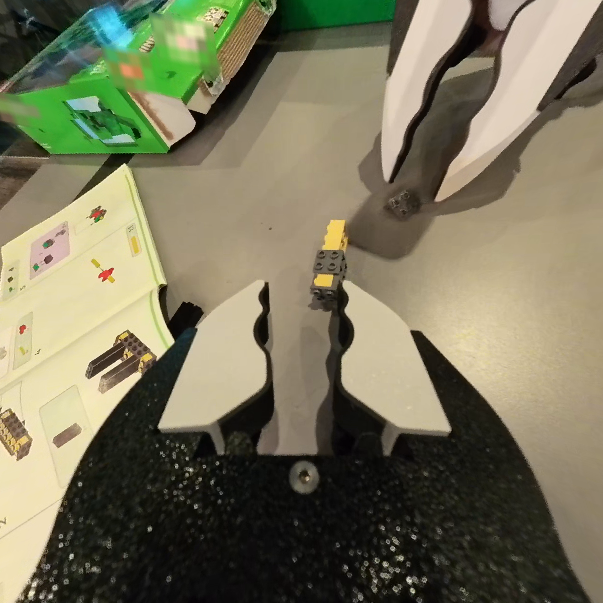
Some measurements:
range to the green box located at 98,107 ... 26.2cm
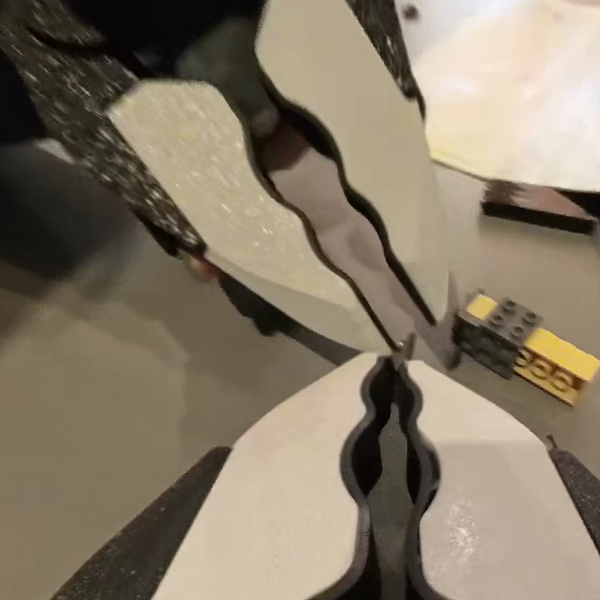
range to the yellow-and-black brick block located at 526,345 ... 16.4cm
